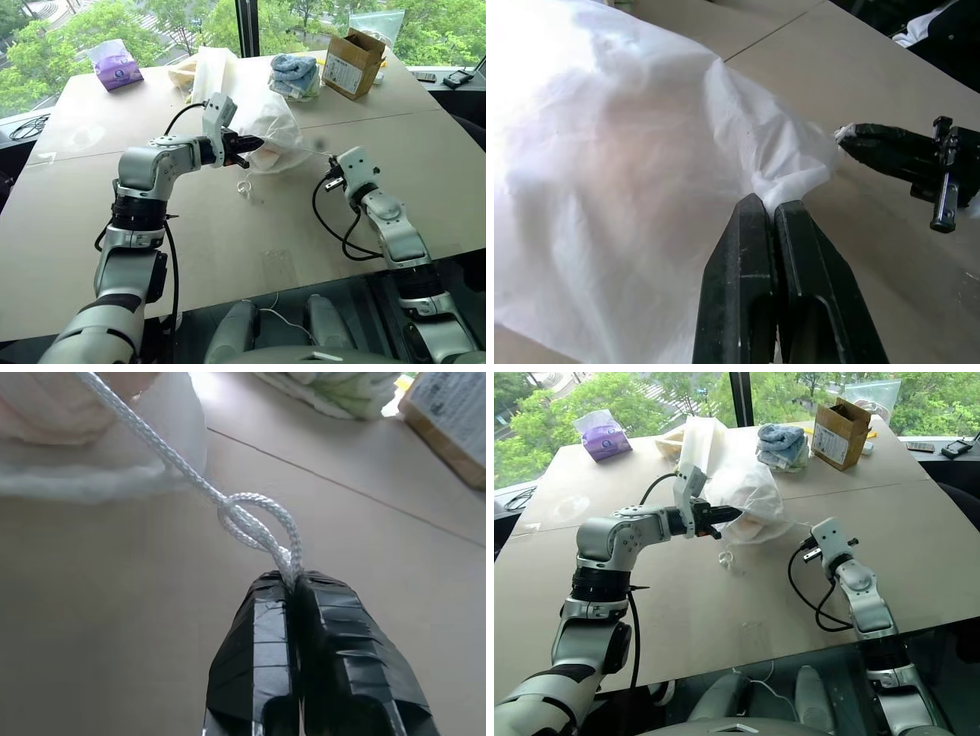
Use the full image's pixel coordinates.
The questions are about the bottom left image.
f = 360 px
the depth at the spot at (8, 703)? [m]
0.095 meters
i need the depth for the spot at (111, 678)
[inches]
4.2 inches
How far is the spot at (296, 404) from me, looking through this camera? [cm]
29.9 centimeters
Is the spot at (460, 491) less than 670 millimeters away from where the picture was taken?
yes
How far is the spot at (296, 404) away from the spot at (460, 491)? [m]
0.155 meters
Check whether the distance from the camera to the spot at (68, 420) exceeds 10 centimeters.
yes
